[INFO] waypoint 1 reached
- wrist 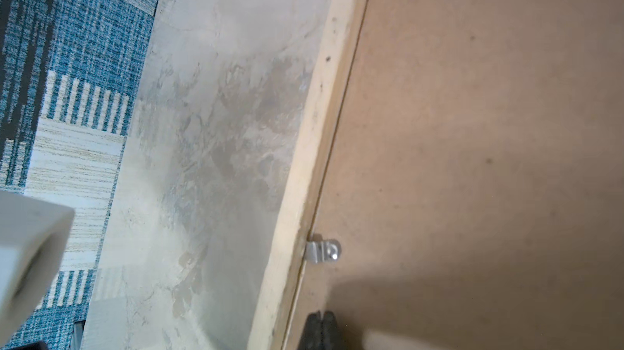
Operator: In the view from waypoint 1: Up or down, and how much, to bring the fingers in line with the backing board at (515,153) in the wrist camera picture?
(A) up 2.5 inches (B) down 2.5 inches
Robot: (A)
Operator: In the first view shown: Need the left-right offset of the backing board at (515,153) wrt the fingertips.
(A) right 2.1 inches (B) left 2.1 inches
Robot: (A)
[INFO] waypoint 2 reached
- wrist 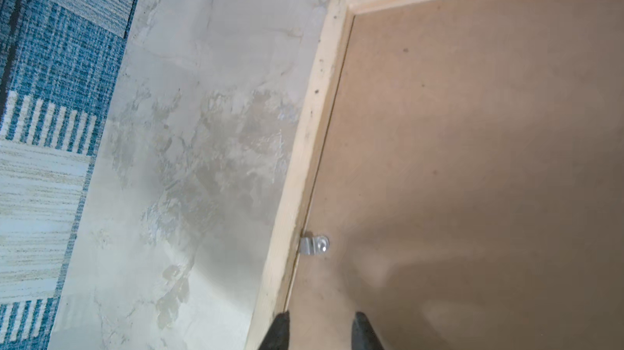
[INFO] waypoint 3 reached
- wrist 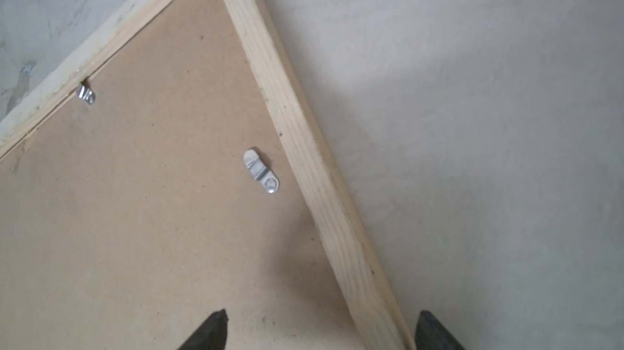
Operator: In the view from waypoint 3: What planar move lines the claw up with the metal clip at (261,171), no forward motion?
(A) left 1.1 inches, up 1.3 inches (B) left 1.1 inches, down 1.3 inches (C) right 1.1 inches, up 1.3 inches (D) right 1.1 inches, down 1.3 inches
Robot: (A)
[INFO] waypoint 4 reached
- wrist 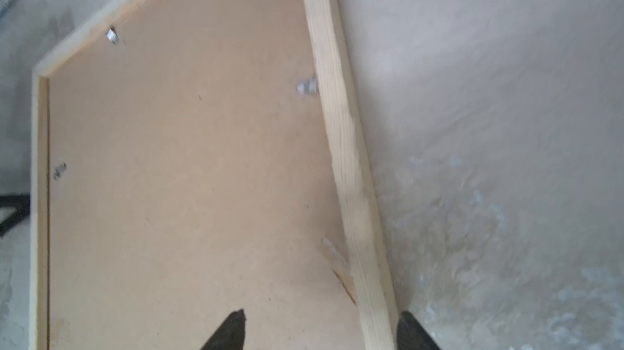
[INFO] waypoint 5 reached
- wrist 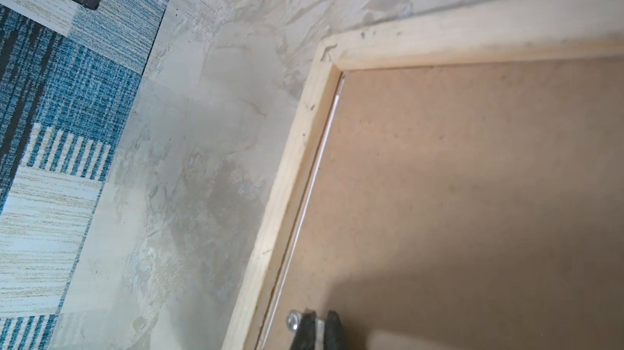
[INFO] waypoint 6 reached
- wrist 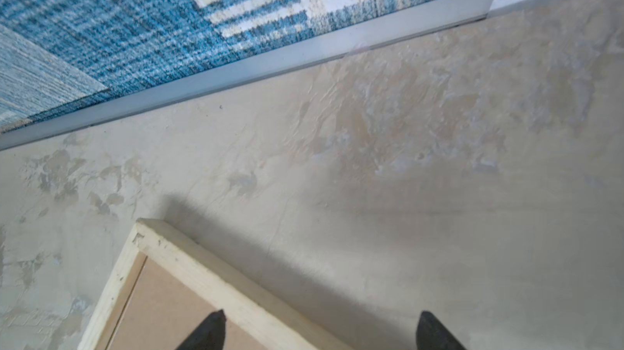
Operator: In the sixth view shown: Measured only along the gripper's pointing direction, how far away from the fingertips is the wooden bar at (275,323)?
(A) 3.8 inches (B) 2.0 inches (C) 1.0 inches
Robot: (C)
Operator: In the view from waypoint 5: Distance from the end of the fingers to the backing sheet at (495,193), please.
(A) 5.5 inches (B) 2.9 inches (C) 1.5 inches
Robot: (B)
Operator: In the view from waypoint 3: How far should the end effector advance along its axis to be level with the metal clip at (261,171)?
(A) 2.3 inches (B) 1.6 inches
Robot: (A)
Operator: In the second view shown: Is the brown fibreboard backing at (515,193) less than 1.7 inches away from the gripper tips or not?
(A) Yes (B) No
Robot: (B)
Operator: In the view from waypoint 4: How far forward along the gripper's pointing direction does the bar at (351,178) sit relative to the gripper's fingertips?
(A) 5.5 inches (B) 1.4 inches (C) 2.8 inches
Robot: (C)
